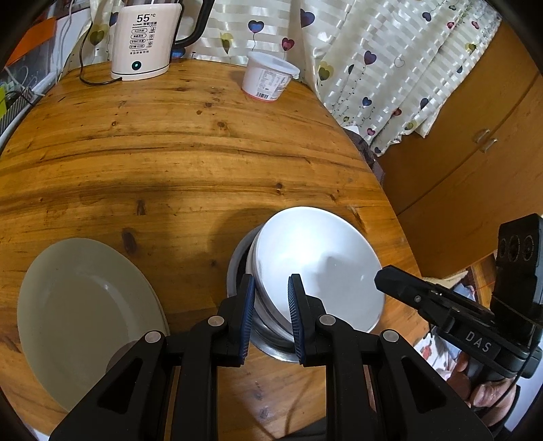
Between the spot at (126,221) and the spot at (190,335), the one that lies farther from the camera is the spot at (126,221).
Between the spot at (380,226) and the spot at (425,171), the one that lies farther from the camera is the spot at (425,171).
Between the spot at (335,72) and the spot at (249,236), the one that lies farther from the camera is the spot at (335,72).
In this image, the depth of the spot at (216,251) is roughly 20 centimeters.
The distance of the spot at (126,221) from the spot at (425,171) is about 110 centimeters.
